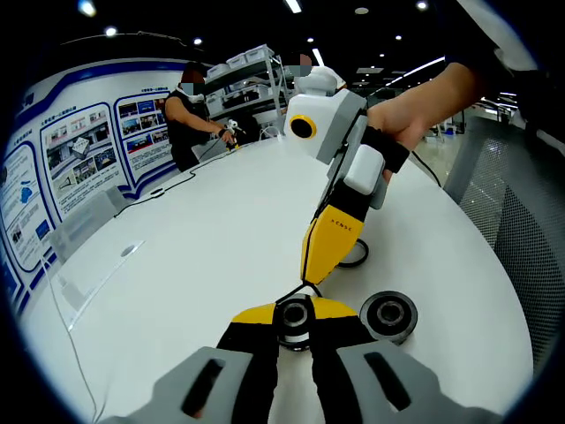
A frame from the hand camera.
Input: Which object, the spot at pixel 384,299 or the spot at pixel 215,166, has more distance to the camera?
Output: the spot at pixel 215,166
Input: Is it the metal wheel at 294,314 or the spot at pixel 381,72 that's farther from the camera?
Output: the spot at pixel 381,72
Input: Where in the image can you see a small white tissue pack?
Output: I can't see the small white tissue pack here.
